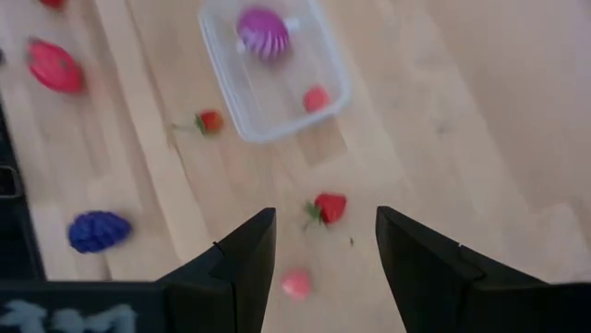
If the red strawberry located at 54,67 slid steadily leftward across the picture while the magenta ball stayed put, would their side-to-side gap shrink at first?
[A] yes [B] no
[B]
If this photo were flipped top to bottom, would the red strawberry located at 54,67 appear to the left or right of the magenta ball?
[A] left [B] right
[A]
